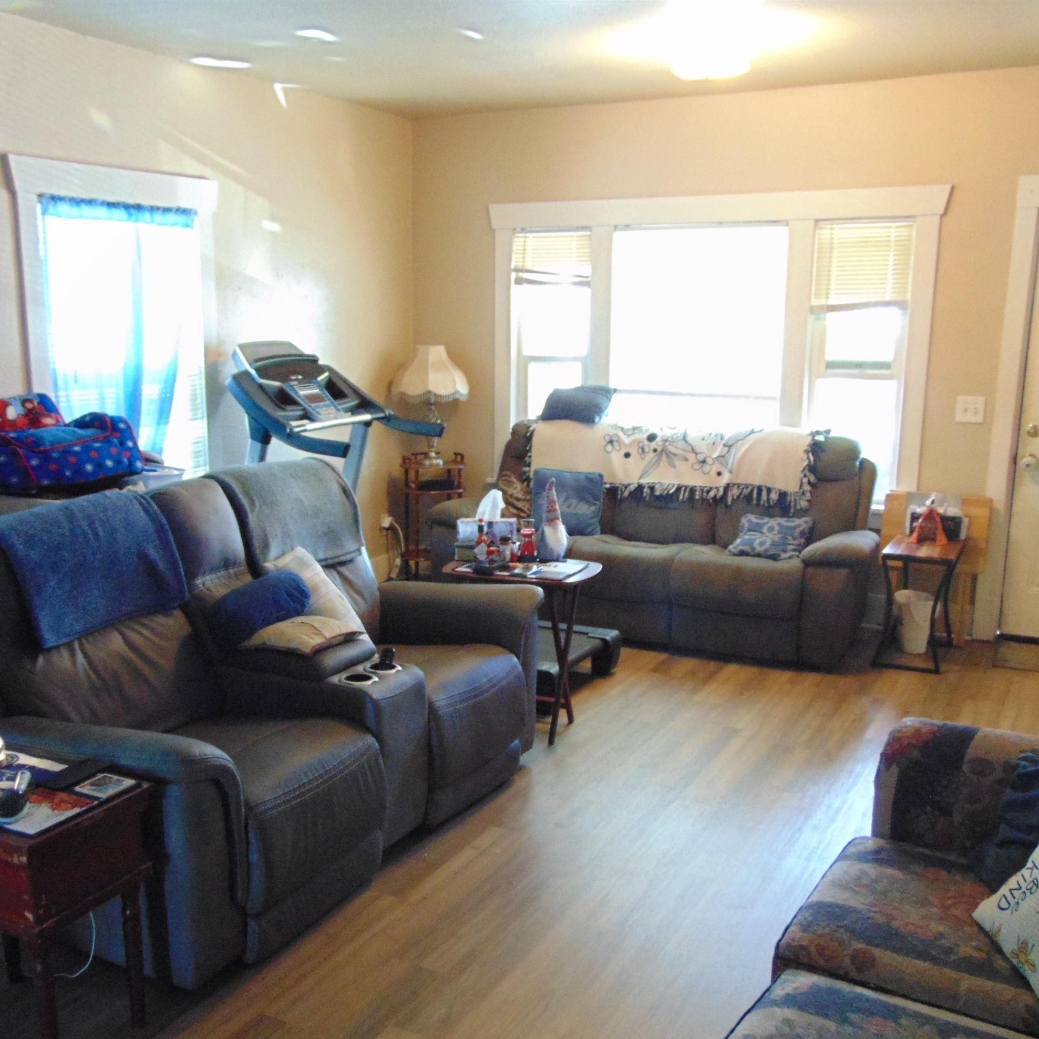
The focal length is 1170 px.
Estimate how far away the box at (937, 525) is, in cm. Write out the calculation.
Opposite edges: (908, 532), (965, 532)
Physical size ≈ 27.7 cm
Apparent size = 965 − 908 = 57 px
Distance = focal length × physical size ÷ apparent size = 1170 × 27.7 ÷ 57 = 568.6 cm
